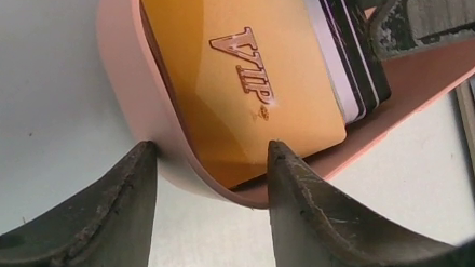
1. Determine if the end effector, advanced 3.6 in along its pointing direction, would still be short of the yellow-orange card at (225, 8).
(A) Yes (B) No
B
